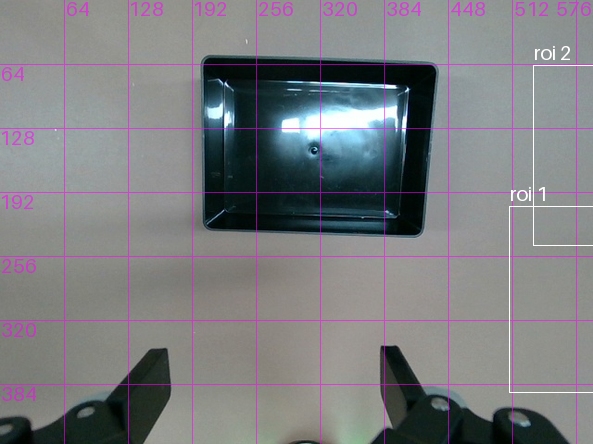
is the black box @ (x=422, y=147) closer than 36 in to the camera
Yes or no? yes
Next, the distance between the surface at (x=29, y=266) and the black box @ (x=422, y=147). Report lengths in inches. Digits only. 27.8
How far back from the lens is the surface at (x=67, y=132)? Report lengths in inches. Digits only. 23.6
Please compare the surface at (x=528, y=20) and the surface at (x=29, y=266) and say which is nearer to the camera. surface at (x=528, y=20)
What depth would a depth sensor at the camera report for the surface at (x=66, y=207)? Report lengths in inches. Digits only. 24.5
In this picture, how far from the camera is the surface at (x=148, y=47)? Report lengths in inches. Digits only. 22.7
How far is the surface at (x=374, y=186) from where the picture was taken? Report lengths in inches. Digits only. 23.9
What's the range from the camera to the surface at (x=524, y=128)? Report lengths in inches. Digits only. 23.0
